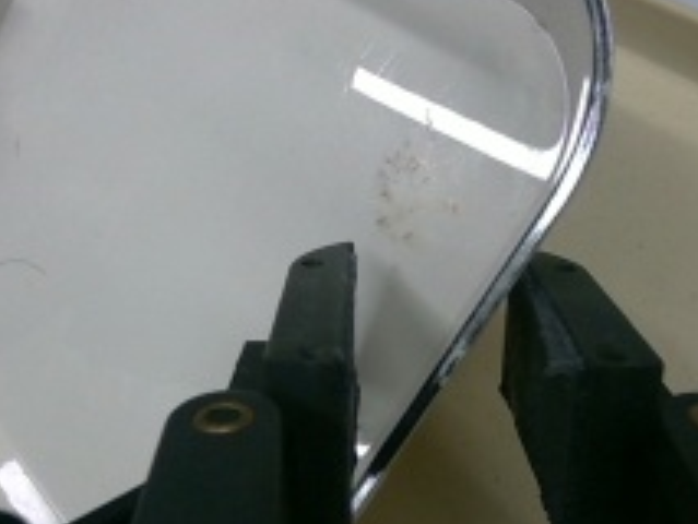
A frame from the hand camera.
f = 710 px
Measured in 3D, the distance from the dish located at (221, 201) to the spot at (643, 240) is 8.4 centimeters.
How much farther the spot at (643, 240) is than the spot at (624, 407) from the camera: 7.1 centimeters.
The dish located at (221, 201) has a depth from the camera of 13.4 centimeters.
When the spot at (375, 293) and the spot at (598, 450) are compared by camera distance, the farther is the spot at (375, 293).
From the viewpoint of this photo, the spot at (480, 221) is 10.0 centimeters away.
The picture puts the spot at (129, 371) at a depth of 13.9 centimeters.
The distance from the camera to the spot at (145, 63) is 15.1 centimeters.
